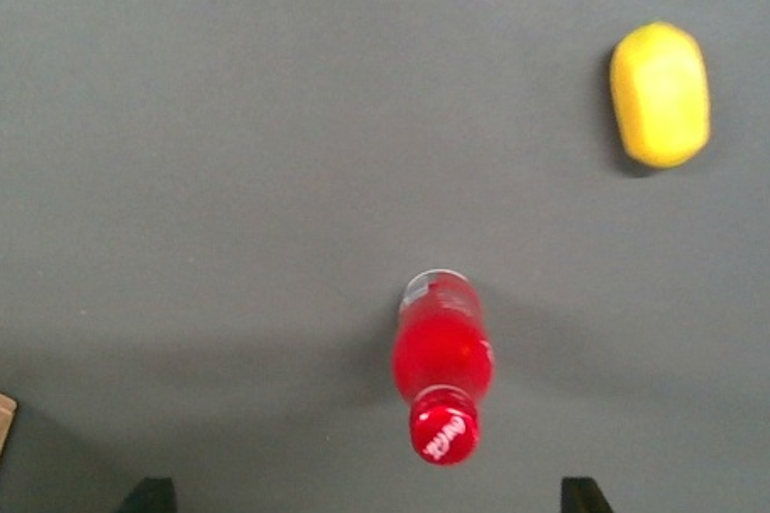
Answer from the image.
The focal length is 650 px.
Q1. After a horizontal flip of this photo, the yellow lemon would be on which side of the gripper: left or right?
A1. left

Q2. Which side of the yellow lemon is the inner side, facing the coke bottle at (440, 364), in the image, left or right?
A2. left

